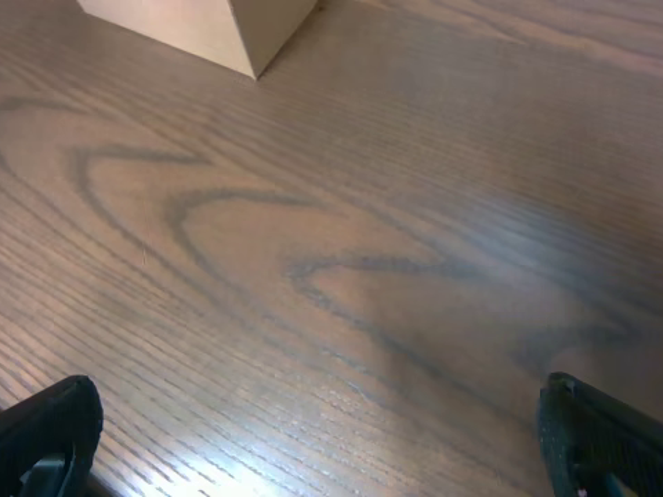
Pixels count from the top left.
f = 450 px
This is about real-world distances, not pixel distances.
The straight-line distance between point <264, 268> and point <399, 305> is nine centimetres.
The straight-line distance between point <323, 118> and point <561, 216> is seventeen centimetres.
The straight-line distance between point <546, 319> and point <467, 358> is five centimetres.
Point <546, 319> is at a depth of twenty-five centimetres.
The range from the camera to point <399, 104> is thirty-two centimetres.
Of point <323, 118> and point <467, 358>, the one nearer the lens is point <467, 358>.
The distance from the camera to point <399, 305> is twenty-six centimetres.
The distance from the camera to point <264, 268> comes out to twenty-eight centimetres.
